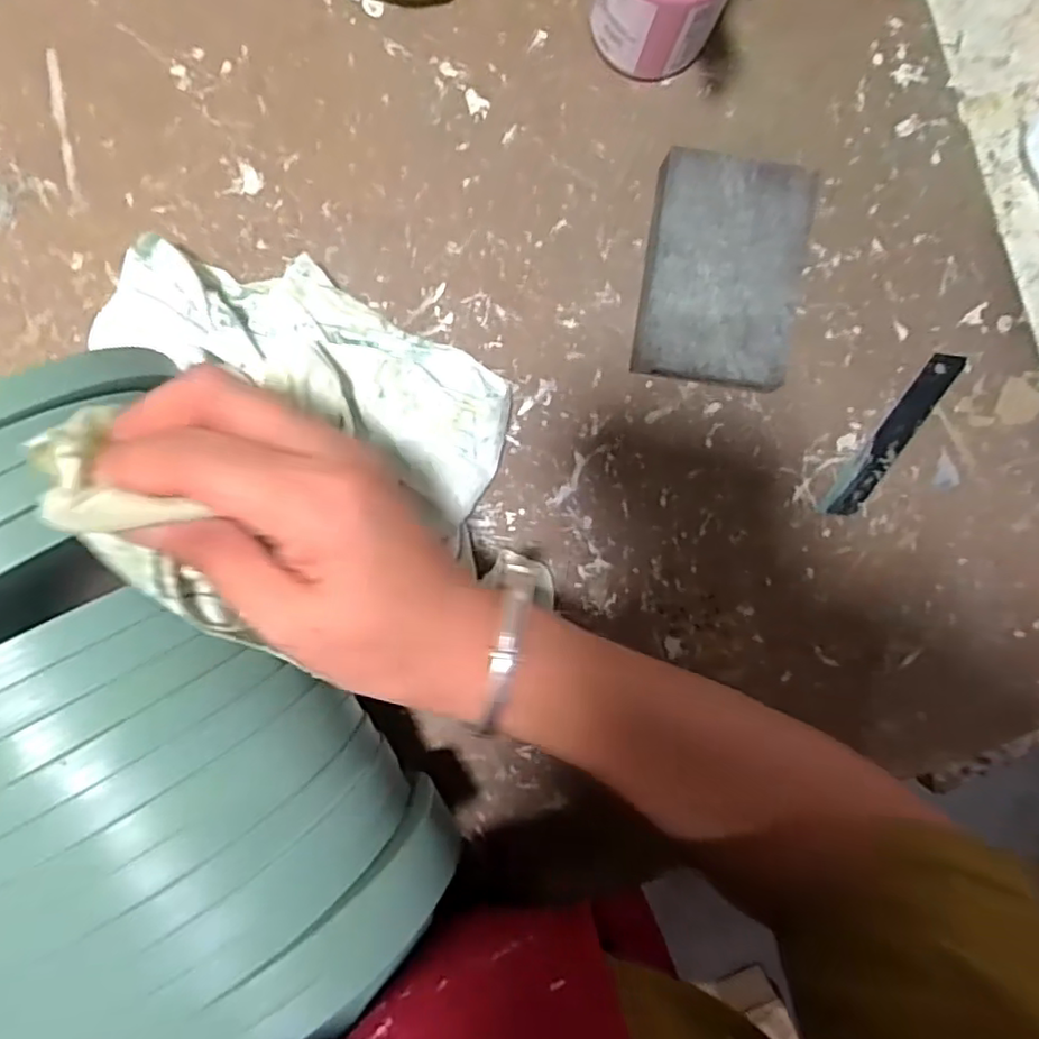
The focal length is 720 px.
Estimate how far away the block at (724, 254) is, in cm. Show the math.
Opposite edges: (742, 158), (705, 383)
Real span across the line of sight ≈ 10.9 cm
Apparent span = √((742 − 705)² + (383 − 158)²) = 228 px
Distance from the camera = focal length × real span / apparent span = 720 × 10.9 / 228 = 34.4 cm
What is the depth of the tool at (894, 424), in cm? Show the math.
Opposite edges: (952, 355), (832, 515)
Real span across the line of sight ≈ 10.0 cm
Apparent span = √((952 − 832)² + (515 − 355)²) = 200 px
Distance from the camera = focal length × real span / apparent span = 720 × 10.0 / 200 = 36.0 cm
